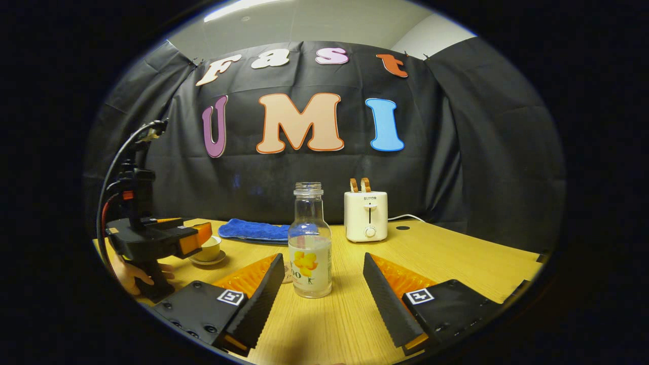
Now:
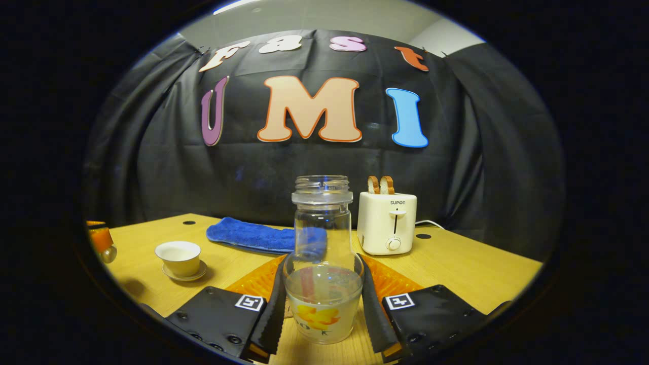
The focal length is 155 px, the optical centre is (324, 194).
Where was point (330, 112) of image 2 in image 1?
[316, 126]
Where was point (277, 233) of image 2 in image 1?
[277, 228]
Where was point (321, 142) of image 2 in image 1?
[310, 152]
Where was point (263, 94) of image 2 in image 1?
[259, 111]
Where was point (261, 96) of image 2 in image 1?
[257, 113]
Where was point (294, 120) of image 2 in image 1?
[286, 134]
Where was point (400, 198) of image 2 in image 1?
[373, 194]
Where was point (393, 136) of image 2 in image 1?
[372, 142]
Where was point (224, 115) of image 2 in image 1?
[226, 131]
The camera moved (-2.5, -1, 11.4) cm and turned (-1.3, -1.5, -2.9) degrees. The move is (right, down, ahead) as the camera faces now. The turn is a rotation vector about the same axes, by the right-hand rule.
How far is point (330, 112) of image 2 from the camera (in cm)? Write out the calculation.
In image 1: (316, 126)
Lens distortion: too large to triangulate
Depth by eye ≈ 49.0 cm
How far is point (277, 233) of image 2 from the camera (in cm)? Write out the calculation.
In image 1: (277, 228)
Lens distortion: too large to triangulate
Depth by eye ≈ 41.0 cm
